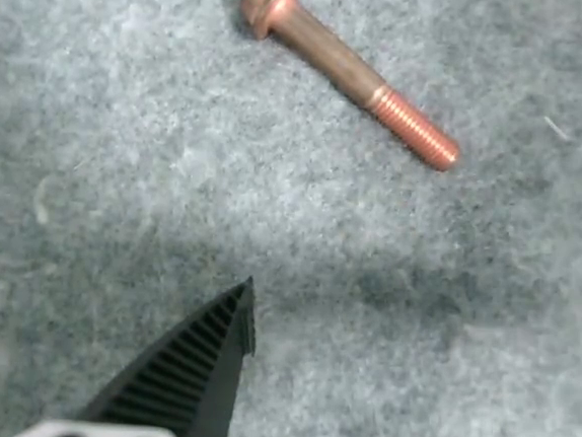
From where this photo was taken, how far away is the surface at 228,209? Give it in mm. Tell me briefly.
Maybe 136 mm.
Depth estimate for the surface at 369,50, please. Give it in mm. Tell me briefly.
The depth is 139 mm.
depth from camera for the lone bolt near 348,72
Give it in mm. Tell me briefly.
136 mm, roughly.
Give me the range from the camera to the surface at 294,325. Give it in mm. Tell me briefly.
I'd estimate 135 mm.
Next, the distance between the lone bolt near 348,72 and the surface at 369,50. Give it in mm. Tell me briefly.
That's roughly 11 mm.
